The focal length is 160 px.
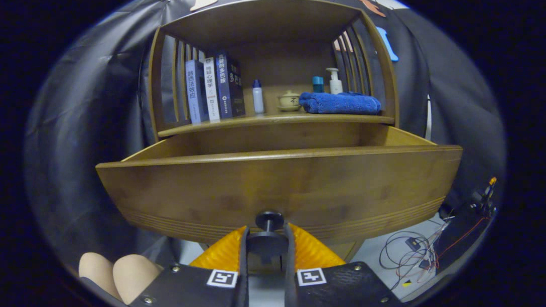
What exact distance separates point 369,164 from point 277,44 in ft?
2.179

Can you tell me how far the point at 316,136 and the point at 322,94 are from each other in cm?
11.4

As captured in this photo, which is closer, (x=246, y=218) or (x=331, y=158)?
(x=331, y=158)

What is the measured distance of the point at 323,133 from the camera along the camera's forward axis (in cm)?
38.0

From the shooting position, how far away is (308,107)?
0.375 m

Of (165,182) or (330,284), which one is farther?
(165,182)

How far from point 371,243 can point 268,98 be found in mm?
938

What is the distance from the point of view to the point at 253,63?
0.568 m

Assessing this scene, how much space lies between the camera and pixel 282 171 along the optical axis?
14.2 centimetres

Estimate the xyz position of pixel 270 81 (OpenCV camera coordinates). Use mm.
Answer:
(-8, -328, 593)

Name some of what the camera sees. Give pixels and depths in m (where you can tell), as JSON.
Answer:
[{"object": "small white bottle", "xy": [258, 97], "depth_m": 0.523}, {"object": "little ceramic pot", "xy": [289, 101], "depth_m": 0.511}, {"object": "folded blue towel", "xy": [340, 103], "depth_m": 0.317}, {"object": "countertop", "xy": [275, 120], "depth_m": 0.296}, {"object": "little dark knob", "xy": [269, 221]}, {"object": "teal container", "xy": [318, 84], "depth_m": 0.503}]

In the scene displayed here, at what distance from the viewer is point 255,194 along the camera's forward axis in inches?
5.91

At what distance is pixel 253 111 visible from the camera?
2.090ft

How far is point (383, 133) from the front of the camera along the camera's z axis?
30.2 cm

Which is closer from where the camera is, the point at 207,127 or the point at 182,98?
the point at 207,127

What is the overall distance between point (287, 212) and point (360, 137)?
1.081ft

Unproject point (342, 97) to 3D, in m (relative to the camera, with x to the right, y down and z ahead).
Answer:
(0.153, -0.144, 0.322)

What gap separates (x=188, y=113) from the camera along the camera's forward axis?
0.458 metres
